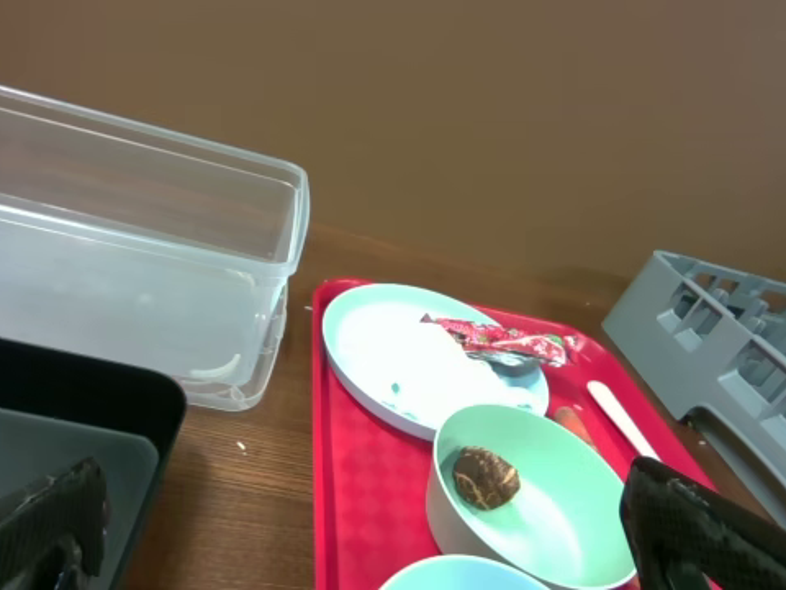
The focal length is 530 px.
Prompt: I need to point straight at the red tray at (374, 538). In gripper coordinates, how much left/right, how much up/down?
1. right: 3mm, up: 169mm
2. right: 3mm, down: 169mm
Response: 2

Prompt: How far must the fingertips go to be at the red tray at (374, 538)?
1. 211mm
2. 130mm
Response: 1

